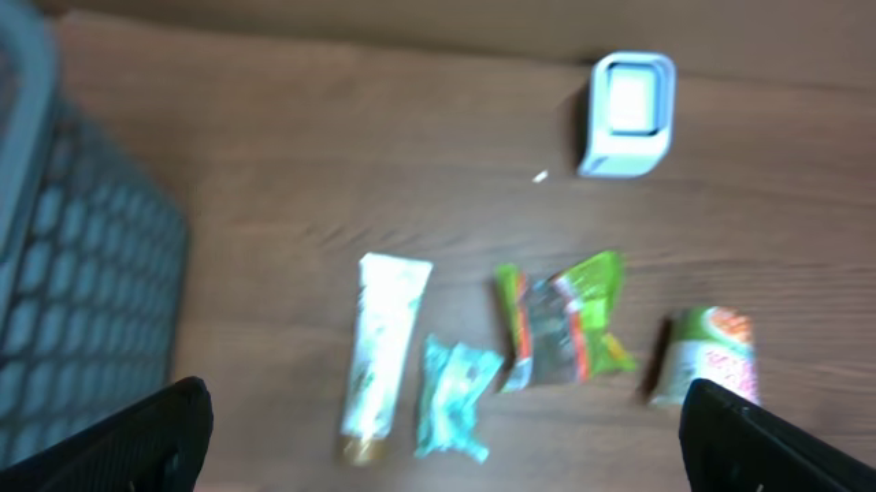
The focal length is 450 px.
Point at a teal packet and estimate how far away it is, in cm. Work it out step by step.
Location: (460, 368)
Edges: (454, 449), (464, 344)
Span in the image = sqrt((464 - 454)**2 + (449 - 344)**2) = 105 px
Real span ~ 10.4 cm
Depth = focal length * real span / span in the image = 450 * 10.4 / 105 = 44.6 cm
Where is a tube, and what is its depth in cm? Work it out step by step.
Location: (393, 278)
Edges: (364, 465), (397, 257)
Span in the image = sqrt((397 - 364)**2 + (465 - 257)**2) = 211 px
Real span ~ 21.7 cm
Depth = focal length * real span / span in the image = 450 * 21.7 / 211 = 46.3 cm
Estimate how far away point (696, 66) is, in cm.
60.3
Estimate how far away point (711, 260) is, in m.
0.544
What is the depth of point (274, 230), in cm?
52.4
